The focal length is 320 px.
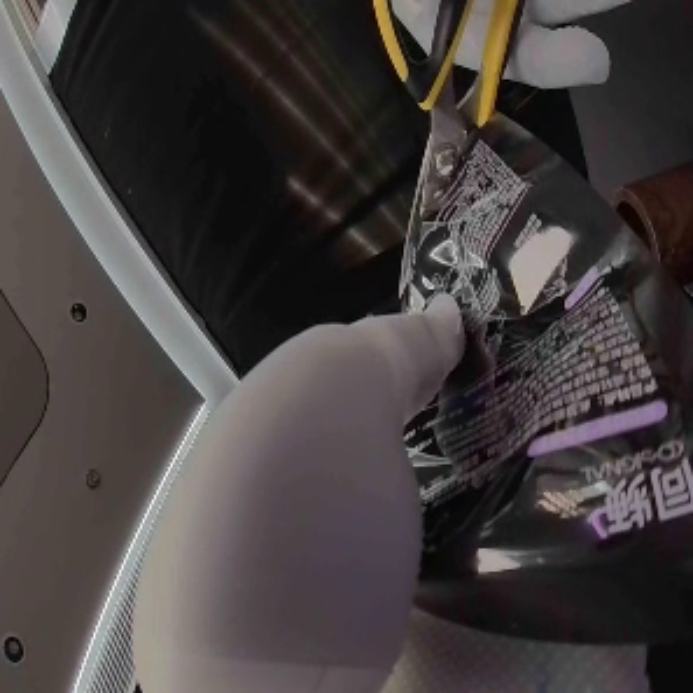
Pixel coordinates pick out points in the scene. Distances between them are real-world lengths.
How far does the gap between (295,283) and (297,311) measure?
4.71 inches

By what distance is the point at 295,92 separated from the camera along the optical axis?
99.3 centimetres

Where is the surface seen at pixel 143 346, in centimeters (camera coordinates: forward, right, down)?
(128.0, -91.8, -1.7)

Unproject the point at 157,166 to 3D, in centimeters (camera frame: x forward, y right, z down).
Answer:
(116.4, -80.7, -62.4)

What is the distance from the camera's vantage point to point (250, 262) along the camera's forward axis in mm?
1359

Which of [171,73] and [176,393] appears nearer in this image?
[171,73]

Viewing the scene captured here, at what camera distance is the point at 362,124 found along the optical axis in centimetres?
101.8

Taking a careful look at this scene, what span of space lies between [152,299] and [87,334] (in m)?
0.344

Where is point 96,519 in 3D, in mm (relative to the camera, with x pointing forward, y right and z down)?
(923, -963, 495)

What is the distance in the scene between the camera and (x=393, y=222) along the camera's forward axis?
1.181 m

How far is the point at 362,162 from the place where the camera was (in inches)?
42.69

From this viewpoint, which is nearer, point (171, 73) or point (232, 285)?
point (171, 73)

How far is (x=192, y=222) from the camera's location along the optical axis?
1.286 m

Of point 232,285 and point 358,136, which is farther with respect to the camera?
point 232,285

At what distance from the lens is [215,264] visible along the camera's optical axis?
1384mm

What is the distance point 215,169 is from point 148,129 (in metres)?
0.345

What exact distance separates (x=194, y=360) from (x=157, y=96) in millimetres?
969

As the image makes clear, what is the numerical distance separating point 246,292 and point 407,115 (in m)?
0.919

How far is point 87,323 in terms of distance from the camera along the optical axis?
1.083 m

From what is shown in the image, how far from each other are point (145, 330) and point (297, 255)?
750 mm

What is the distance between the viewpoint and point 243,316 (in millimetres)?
1512
